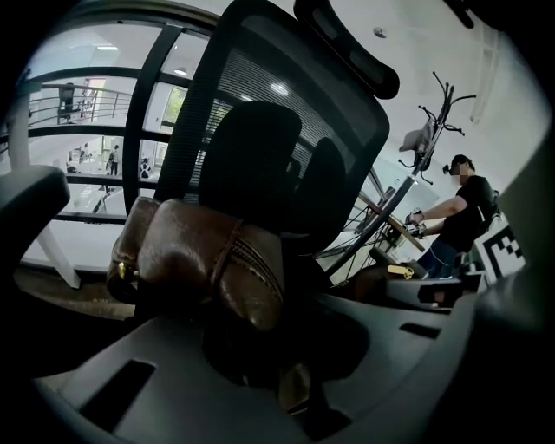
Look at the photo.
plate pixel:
plate not found
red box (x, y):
no red box in this image
